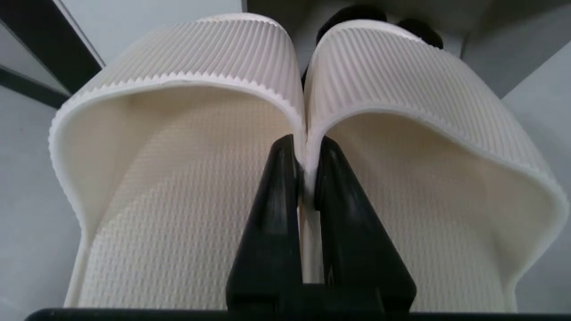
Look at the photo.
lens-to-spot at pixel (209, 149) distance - 8.2 inches.
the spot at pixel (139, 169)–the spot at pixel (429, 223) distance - 7.7 inches.
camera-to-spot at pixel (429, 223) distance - 7.0 inches.
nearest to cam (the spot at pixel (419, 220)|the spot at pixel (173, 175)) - The spot at pixel (419, 220).
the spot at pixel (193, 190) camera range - 7.8 inches.
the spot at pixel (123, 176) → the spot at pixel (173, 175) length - 1.3 inches.
